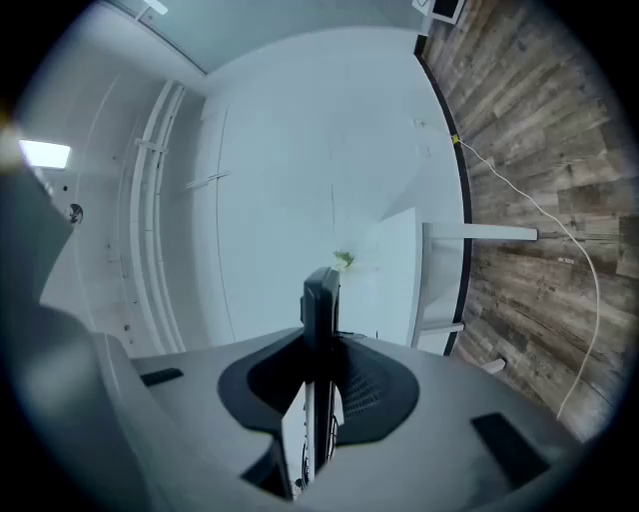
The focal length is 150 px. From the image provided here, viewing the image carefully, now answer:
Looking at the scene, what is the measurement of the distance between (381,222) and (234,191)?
1.28 meters

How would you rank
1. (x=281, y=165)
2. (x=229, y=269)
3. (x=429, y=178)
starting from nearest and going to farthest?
(x=429, y=178) → (x=281, y=165) → (x=229, y=269)

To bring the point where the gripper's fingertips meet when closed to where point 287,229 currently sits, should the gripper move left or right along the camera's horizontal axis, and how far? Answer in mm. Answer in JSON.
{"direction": "left", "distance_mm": 257}

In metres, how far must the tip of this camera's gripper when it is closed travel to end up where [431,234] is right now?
0.53

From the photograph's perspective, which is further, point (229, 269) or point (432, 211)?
point (229, 269)

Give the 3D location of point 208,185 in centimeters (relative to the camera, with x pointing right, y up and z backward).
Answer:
(-117.1, 72.8, -127.6)

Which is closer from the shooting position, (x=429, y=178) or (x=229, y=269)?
(x=429, y=178)

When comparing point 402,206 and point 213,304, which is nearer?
point 402,206

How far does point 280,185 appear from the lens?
112.9cm

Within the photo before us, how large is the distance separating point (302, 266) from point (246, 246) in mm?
546

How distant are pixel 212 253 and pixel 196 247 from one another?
28.7cm

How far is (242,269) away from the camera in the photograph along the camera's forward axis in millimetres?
1292

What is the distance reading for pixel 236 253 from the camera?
1286 mm

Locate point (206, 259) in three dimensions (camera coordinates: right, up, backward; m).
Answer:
(-1.218, -0.044, -1.382)

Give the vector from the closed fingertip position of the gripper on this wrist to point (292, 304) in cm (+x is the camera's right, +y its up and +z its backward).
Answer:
(-23.6, -36.4, -112.9)

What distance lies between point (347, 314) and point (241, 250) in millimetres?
1075

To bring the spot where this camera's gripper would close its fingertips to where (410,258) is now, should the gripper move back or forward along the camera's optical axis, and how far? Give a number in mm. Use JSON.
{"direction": "forward", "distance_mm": 387}

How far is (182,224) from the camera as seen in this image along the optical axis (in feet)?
4.67

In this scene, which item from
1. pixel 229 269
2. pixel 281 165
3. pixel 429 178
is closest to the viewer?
pixel 429 178

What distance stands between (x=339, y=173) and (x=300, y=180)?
31.0 centimetres

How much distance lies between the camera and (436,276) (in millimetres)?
972

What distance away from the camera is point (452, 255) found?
3.051 ft

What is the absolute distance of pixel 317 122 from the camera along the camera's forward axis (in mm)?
1008

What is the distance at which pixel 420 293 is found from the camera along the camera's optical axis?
45.9 centimetres

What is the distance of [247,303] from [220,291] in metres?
0.36

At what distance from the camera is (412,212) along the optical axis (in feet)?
1.50

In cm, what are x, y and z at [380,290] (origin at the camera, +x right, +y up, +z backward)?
(40.9, -23.9, -97.1)
